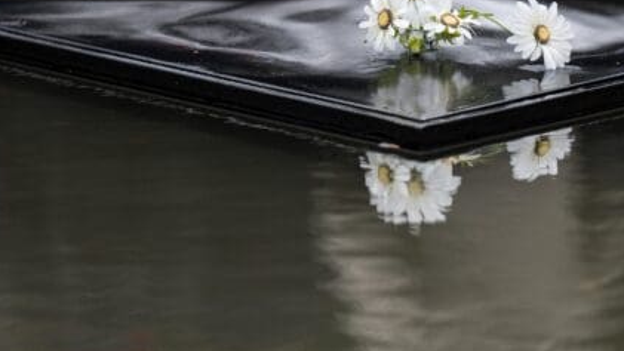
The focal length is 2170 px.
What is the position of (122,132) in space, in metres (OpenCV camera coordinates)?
(-0.32, -0.07, 3.74)

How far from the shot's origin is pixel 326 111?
3.66m

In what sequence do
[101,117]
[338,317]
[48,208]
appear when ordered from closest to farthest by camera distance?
[338,317] → [48,208] → [101,117]

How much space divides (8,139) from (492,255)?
1.11m

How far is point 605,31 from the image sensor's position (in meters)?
4.19

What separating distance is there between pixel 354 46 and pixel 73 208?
98 cm

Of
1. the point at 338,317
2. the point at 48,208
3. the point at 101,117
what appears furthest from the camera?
the point at 101,117

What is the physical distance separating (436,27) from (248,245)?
1055 mm

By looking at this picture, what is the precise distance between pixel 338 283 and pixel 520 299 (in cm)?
25

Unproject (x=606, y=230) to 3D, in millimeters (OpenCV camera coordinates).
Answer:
(414, 77, 3025)

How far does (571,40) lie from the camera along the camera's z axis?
403 centimetres

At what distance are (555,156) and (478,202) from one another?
33 cm

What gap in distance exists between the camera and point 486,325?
8.54 ft

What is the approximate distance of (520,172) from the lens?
338cm

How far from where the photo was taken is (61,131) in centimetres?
377

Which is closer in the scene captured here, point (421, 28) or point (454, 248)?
point (454, 248)

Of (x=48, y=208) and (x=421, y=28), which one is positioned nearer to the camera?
(x=48, y=208)

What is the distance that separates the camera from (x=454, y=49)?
4027 millimetres

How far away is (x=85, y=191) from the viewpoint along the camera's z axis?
3336 millimetres

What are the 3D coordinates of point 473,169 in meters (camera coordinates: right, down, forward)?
(0.25, -0.01, 3.41)

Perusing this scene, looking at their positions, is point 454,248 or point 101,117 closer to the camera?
point 454,248

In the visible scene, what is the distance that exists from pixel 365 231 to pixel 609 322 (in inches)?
21.0

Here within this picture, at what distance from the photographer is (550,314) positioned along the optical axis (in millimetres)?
2635
